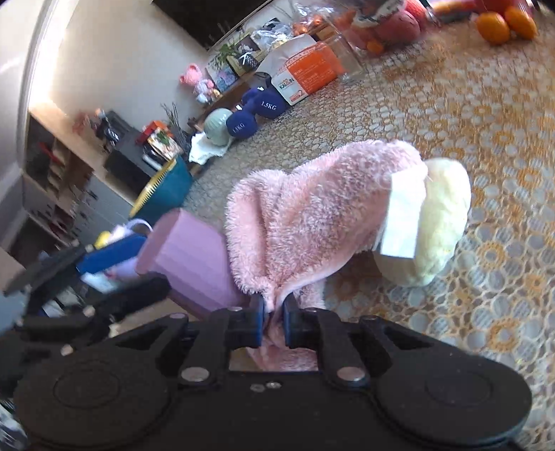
What's the range from the camera to the spot at pixel column 207, row 59, in cm? A rough figure will do.
177 cm
distance camera the spot at pixel column 343, row 297
Measure in cm. A rough figure will do.
17 cm
Determine whether the spot at pixel column 498, row 256 is positioned at a distance of less than 6.9 cm from the camera.
nope
Measure the spot at pixel column 342, row 39 to the spot at pixel column 90, row 219, straight line. Measure in cm. A rough figure will do.
424 cm
The spot at pixel column 343, row 297 and the spot at pixel column 207, row 59: distance, in cm? A rough figure will do.
221 cm
the depth at the spot at pixel column 90, row 219, in cm? A rough figure will do.
334 cm
Tell me the distance between the spot at pixel column 326, row 358 and the spot at pixel column 279, row 61. Measure in cm. A rough figure will do.
53 cm
